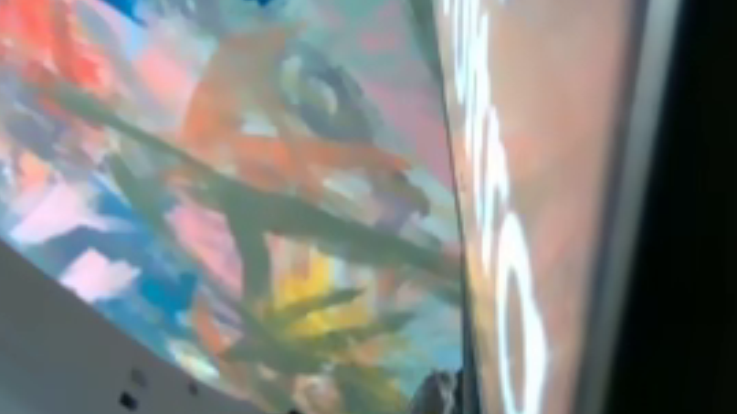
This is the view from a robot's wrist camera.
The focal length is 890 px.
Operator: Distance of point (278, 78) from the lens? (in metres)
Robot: Around 0.991 m.
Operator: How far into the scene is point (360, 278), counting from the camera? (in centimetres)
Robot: About 123.6 cm.
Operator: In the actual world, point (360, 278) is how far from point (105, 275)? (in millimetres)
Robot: Around 394 mm.
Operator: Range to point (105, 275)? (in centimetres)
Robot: Approximately 136.9 cm.
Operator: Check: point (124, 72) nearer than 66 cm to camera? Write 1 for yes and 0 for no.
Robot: 0
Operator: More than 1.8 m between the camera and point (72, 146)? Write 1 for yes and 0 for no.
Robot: 0
